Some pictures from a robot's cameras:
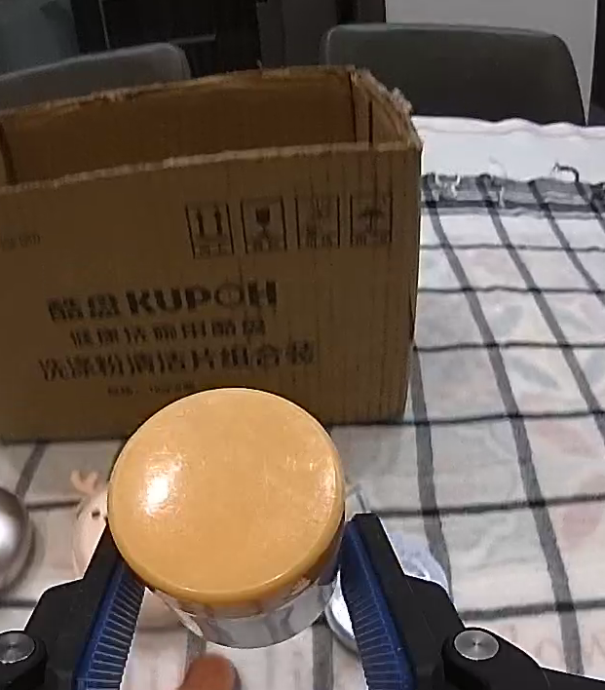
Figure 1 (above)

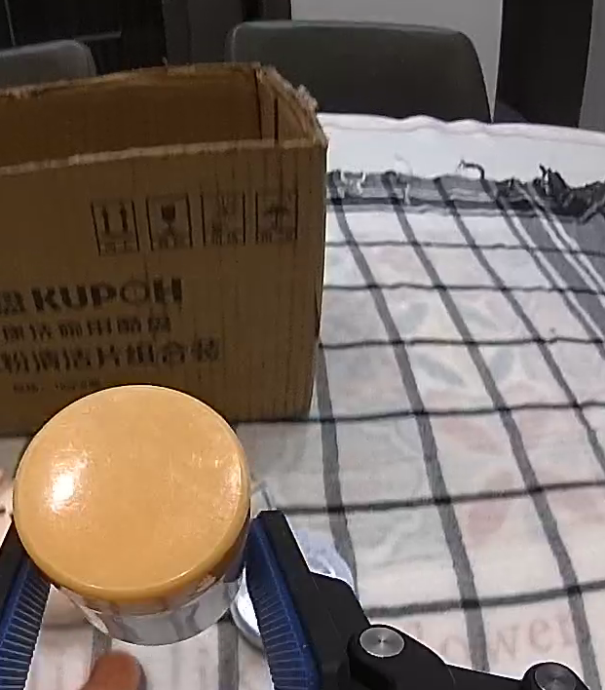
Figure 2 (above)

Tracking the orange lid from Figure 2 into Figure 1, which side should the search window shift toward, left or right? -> right
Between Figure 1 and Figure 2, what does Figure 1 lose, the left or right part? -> right
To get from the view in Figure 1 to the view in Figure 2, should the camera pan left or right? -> right
